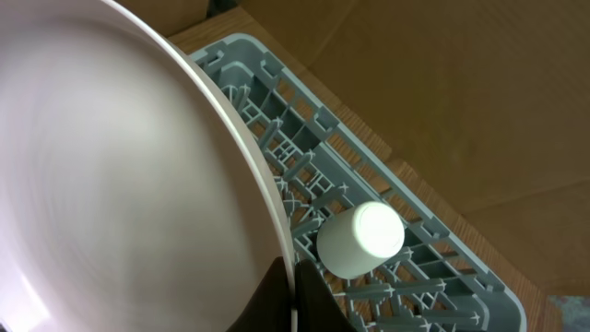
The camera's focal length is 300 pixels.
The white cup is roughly 65 mm across.
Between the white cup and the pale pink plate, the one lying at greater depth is the white cup.
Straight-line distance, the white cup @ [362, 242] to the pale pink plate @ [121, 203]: 222 mm.
